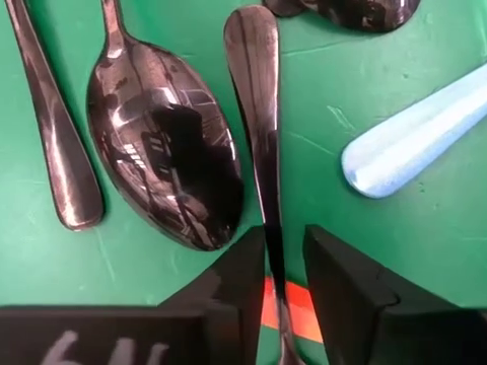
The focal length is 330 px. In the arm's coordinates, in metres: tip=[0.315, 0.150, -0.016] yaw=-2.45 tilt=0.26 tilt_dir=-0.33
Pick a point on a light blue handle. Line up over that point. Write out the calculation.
Light blue handle: pixel (446, 112)
Where the gripper would land: (289, 239)
Gap right in the picture: about 0.041 m
Gap up in the picture: about 0.040 m
Picture right, in the arm's axes = (cos(yaw), sin(yaw)) = (cos(-2.45), sin(-2.45)) = (-0.770, -0.638)
Picture up, in the arm's axes = (-sin(yaw), cos(yaw)) = (0.638, -0.770)
Move = gap right * picture right + gap up * picture up = 0.041 * (-0.770, -0.638) + 0.040 * (0.638, -0.770) = (-0.006, -0.057) m
Target = tip + move = (0.315, 0.150) + (-0.006, -0.057) = (0.309, 0.093) m
Distance to move = sqrt((-0.006)^2 + (-0.057)^2) = 0.057 m
Already lined up (within 0.02 m)? 0.057 >= 0.02, so no
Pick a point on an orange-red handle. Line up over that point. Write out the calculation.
Orange-red handle: pixel (304, 313)
Where the gripper would land: (289, 239)
Gap right in the picture: about 0.005 m
Gap up in the picture: about -0.020 m
Picture right, in the arm's axes = (cos(yaw), sin(yaw)) = (cos(-2.45), sin(-2.45)) = (-0.770, -0.638)
Picture up, in the arm's axes = (-sin(yaw), cos(yaw)) = (0.638, -0.770)
Move = gap right * picture right + gap up * picture up = 0.005 * (-0.770, -0.638) + (-0.020) * (0.638, -0.770) = (-0.017, 0.012) m
Target = tip + move = (0.315, 0.150) + (-0.017, 0.012) = (0.298, 0.162) m
Distance to move = sqrt((-0.017)^2 + 0.012^2) = 0.021 m
Already lined up (within 0.02 m)? 0.021 >= 0.02, so no
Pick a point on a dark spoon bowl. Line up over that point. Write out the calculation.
Dark spoon bowl: pixel (164, 152)
Where the gripper would land: (289, 239)
Gap right in the picture: about -0.028 m
Gap up in the picture: about 0.030 m
Picture right, in the arm's axes = (cos(yaw), sin(yaw)) = (cos(-2.45), sin(-2.45)) = (-0.770, -0.638)
Picture up, in the arm's axes = (-sin(yaw), cos(yaw)) = (0.638, -0.770)
Move = gap right * picture right + gap up * picture up = -0.028 * (-0.770, -0.638) + 0.030 * (0.638, -0.770) = (0.041, -0.005) m
Target = tip + move = (0.315, 0.150) + (0.041, -0.005) = (0.356, 0.145) m
Distance to move = sqrt(0.041^2 + (-0.005)^2) = 0.041 m
Already lined up (within 0.02 m)? 0.041 >= 0.02, so no
